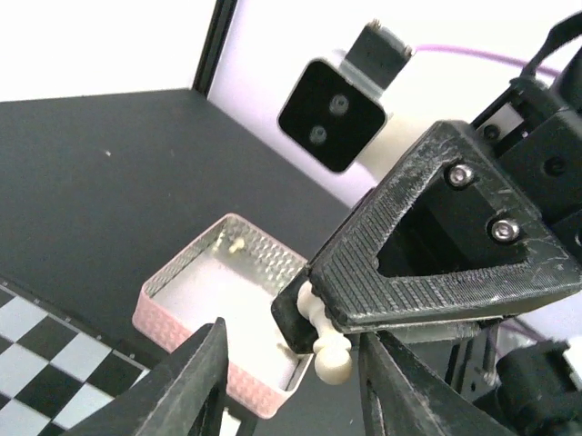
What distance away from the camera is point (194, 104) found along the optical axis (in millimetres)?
744

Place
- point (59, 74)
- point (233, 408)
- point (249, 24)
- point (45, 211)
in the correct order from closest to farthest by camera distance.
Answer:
point (233, 408) → point (45, 211) → point (59, 74) → point (249, 24)

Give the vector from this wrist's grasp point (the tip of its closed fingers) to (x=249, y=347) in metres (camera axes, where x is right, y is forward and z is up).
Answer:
(-0.046, 0.282, -0.103)

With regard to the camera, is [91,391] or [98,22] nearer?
[91,391]

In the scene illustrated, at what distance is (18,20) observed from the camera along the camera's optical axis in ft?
1.57

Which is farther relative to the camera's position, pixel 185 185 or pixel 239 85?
pixel 239 85

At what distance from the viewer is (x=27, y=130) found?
1.576 feet

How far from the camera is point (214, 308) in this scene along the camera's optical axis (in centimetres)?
39.4

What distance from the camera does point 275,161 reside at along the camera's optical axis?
2.311 ft

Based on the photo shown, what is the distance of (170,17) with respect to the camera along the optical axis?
0.67 metres

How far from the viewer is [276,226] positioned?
55.3 centimetres

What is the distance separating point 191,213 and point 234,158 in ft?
0.61

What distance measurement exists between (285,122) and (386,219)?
9.3 centimetres

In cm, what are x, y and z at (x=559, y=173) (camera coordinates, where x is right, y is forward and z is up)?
(8.0, 10.5, 1.4)

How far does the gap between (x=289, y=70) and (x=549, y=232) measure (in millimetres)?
701

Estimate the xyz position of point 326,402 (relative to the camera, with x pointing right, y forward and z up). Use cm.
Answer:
(3.5, 37.0, -19.2)

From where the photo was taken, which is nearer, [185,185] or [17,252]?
[17,252]

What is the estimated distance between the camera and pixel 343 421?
36.2 cm

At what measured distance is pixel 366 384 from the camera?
0.284 feet

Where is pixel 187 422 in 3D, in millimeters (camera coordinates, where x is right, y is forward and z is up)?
(-20, 68, -39)

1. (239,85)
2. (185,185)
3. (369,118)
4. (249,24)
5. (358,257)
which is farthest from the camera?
(239,85)

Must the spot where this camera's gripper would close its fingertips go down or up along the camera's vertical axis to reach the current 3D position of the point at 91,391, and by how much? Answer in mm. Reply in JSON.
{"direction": "down", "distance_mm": 102}

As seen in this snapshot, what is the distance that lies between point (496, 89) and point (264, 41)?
45.0cm

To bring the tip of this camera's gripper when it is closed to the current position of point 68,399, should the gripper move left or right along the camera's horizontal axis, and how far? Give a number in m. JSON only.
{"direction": "left", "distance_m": 0.170}

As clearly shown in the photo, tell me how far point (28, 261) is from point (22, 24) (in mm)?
358

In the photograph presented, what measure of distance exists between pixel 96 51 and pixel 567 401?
0.78 m

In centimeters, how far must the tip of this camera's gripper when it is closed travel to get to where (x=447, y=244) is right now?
6.9
